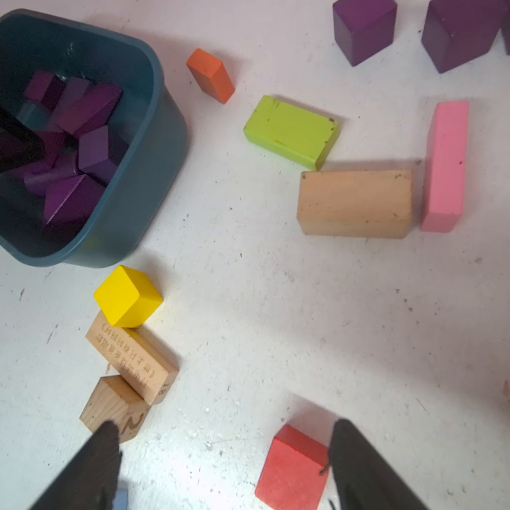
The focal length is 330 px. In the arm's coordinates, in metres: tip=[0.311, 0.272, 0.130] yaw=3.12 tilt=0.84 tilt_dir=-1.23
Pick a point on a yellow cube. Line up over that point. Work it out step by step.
Yellow cube: at (129, 298)
Where the gripper would land: (295, 401)
Gap right in the image ≈ -0.105 m
Gap up in the image ≈ 0.060 m
Image right, in the arm's axes = (cos(yaw), sin(yaw)) = (cos(3.12), sin(3.12)) = (-1.000, 0.022)
Image up, in the arm's axes = (-sin(yaw), cos(yaw)) = (-0.022, -1.000)
Move = gap right × image right + gap up × image up = -0.105 × (-1.000, 0.022) + 0.060 × (-0.022, -1.000) = (0.104, -0.062) m
Goal = tip + move = (0.311, 0.272) + (0.104, -0.062) = (0.415, 0.210) m
Distance to move = √(0.104² + (-0.062)²) = 0.121 m
Lined up before the move (within 0.02 m)? 0.121 ≥ 0.02, so no
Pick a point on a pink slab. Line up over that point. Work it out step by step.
Pink slab: at (443, 208)
Where the gripper would land: (295, 401)
Gap right in the image ≈ 0.087 m
Gap up in the image ≈ 0.093 m
Image right, in the arm's axes = (cos(yaw), sin(yaw)) = (cos(3.12), sin(3.12)) = (-1.000, 0.022)
Image up, in the arm's axes = (-sin(yaw), cos(yaw)) = (-0.022, -1.000)
Move = gap right × image right + gap up × image up = 0.087 × (-1.000, 0.022) + 0.093 × (-0.022, -1.000) = (-0.089, -0.091) m
Goal = tip + move = (0.311, 0.272) + (-0.089, -0.091) = (0.222, 0.181) m
Distance to move = √((-0.089)² + (-0.091)²) = 0.127 m
Lined up before the move (within 0.02 m)? 0.127 ≥ 0.02, so no
